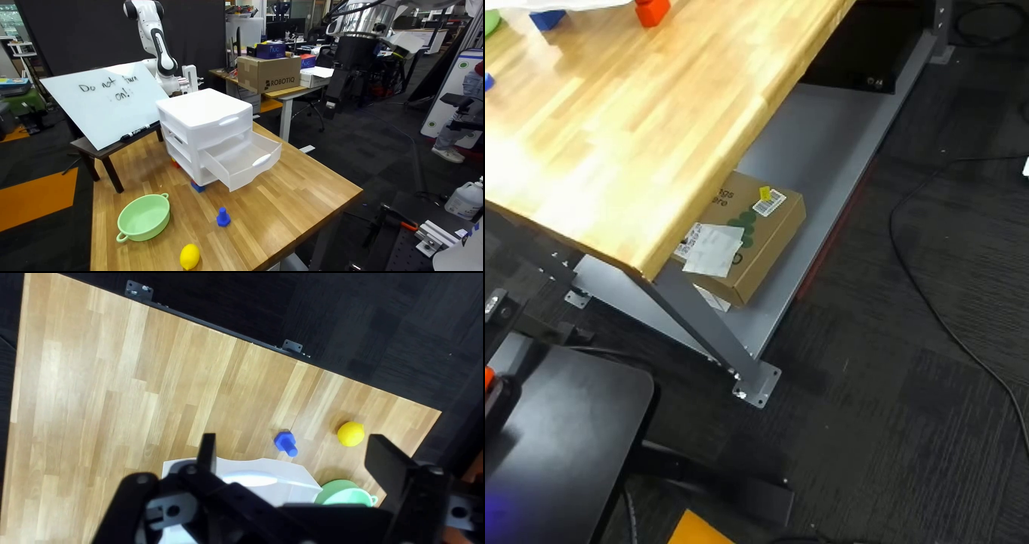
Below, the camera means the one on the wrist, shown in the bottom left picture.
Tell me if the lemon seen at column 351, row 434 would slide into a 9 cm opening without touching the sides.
yep
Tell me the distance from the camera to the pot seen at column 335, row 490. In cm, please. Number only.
67.3
